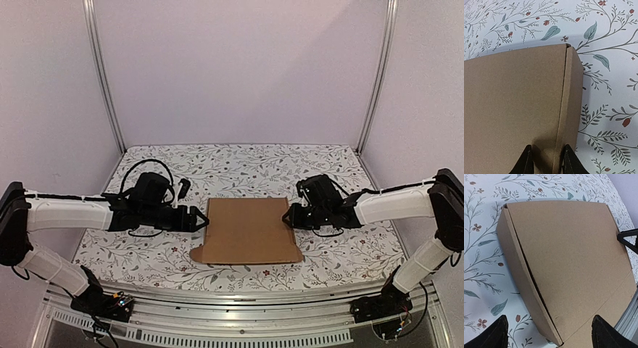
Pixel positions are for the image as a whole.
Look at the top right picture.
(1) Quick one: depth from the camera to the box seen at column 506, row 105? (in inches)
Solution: Around 4.4 inches.
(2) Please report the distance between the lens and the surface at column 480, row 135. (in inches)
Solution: Around 4.7 inches.
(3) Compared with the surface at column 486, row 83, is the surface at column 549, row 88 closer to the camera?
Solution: Yes.
